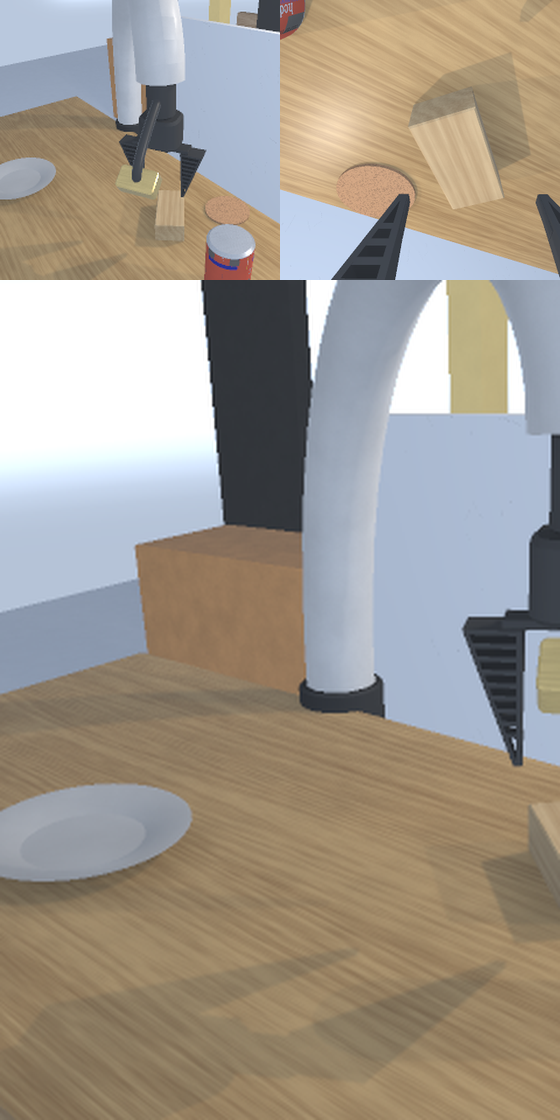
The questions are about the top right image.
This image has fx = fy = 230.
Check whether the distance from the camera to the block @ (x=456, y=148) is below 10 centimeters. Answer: no
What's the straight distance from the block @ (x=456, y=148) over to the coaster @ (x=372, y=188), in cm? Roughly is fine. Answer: Estimated: 13 centimeters.
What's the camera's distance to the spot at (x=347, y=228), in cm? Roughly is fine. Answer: Roughly 66 centimeters from the viewpoint.
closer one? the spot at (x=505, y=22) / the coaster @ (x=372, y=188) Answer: The spot at (x=505, y=22) is nearer.
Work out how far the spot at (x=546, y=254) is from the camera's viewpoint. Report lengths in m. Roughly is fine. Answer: Its depth is about 0.34 meters.
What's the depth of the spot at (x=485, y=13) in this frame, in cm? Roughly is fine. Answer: 16 centimeters or so.
